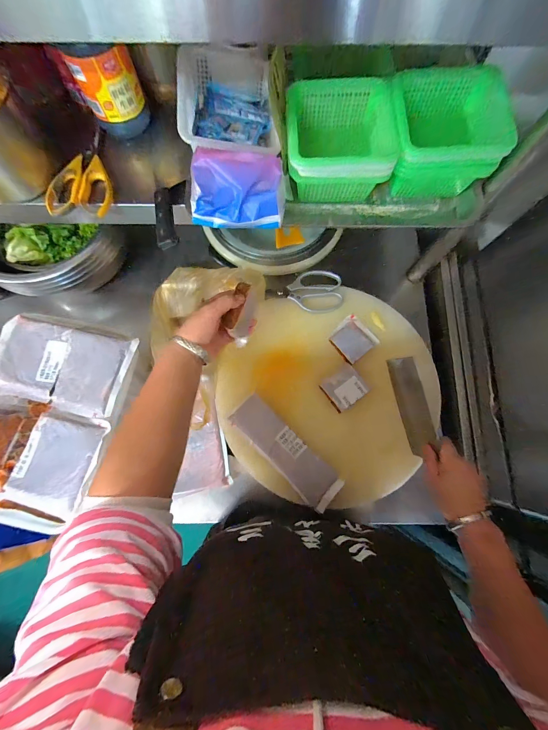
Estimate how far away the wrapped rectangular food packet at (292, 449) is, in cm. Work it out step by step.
Opposite edges: (238, 406), (333, 500)
Physical size ≈ 22.8 cm
Size in pixels = sqrt((333 - 238)^2 + (500 - 406)^2) = 134 px
Focal length ≈ 280 px
Depth = focal length * physical size / size in pixels = 280 * 22.8 / 134 = 47.6 cm
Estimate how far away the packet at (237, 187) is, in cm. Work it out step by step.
Opposite edges: (191, 187), (284, 187)
Physical size ≈ 12.3 cm
Size in pixels = 284 - 191 = 93 px
Depth = focal length * physical size / size in pixels = 280 * 12.3 / 93 = 37.0 cm
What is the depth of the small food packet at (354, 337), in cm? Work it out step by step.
Opposite edges: (340, 324), (366, 354)
Physical size ≈ 7.6 cm
Size in pixels = sqrt((366 - 340)^2 + (354 - 324)^2) = 40 px
Depth = focal length * physical size / size in pixels = 280 * 7.6 / 40 = 53.2 cm
